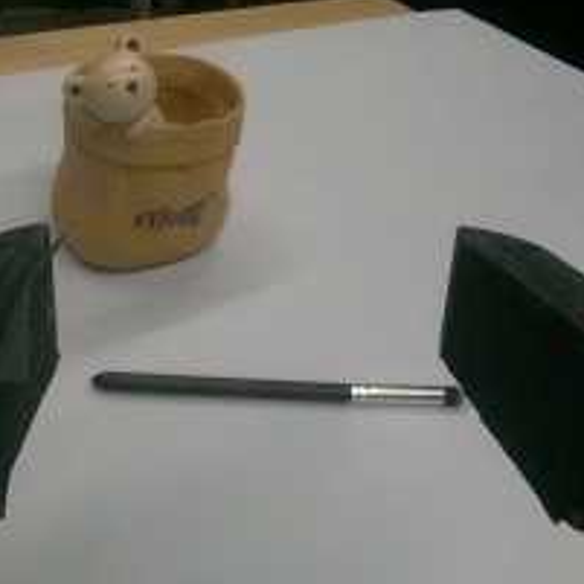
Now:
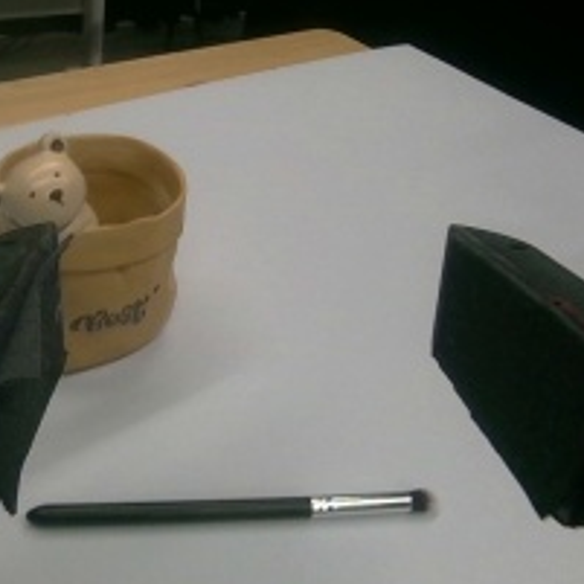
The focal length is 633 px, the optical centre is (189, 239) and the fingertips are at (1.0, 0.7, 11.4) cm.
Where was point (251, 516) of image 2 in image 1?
[295, 396]
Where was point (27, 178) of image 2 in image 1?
[106, 71]
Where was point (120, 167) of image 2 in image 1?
[182, 85]
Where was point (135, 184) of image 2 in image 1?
[194, 101]
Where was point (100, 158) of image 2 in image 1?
[165, 75]
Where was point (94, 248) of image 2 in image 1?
[160, 144]
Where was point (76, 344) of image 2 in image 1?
[140, 239]
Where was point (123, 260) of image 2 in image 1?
[186, 159]
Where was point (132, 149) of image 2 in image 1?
[194, 68]
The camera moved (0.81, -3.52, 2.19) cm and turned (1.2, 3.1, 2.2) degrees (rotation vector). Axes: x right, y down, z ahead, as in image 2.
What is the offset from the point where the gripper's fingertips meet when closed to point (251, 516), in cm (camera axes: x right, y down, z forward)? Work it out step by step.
Match in image 1: (295, 396)
Lens distortion: small
Corrected for the turn = (295, 396) rotated by (-1.2, -3.1, -2.2) degrees = (267, 405)
Parallax in y = 405 - 516 = -111 px
Pixels from centre = 405 - 239 = 166 px
Depth = (focal length * move down - pixels from centre * move ahead) / parallax = (633 * (-3.52) - 166 * 2.19) / (-111) = (-2228.16 - 363.54) / (-111) = -2591.7 / (-111) = 23.3 cm
Right of the camera = (x - centre x) * depth / focal length = (251 - 189) * 23.3 / 633 = 2.3 cm
Down from the camera = (y - centre y) * depth / focal length = (516 - 239) * 23.3 / 633 = 10.2 cm
From the fingertips = (right, down, depth) - fingertips = (2.3, 10.2, 23.3) - (1.0, 0.7, 11.4) = (1.3, 9.5, 11.9) cm
Is that point where the fingertips would close? no
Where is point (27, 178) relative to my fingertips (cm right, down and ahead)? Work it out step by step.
Match in image 1: (106, 71)
Lens distortion: small
Corrected for the turn = (106, 71) rotated by (-1.2, -3.1, -2.2) degrees = (65, 88)
Parallax in y = 88 - 178 = -90 px
Pixels from centre = 88 - 239 = -151 px
Depth = (focal length * move down - pixels from centre * move ahead) / parallax = (633 * (-3.52) - (-151) * 2.19) / (-90) = (-2228.16 - (-330.69)) / (-90) = -1897.47 / (-90) = 21.1 cm
Right of the camera = (x - centre x) * depth / focal length = (27 - 189) * 21.1 / 633 = -5.4 cm
Down from the camera = (y - centre y) * depth / focal length = (178 - 239) * 21.1 / 633 = -2.0 cm
From the fingertips = (right, down, depth) - fingertips = (-5.4, -2.0, 21.1) - (1.0, 0.7, 11.4) = (-6.4, -2.7, 9.7) cm
Is that point where the fingertips would close? no
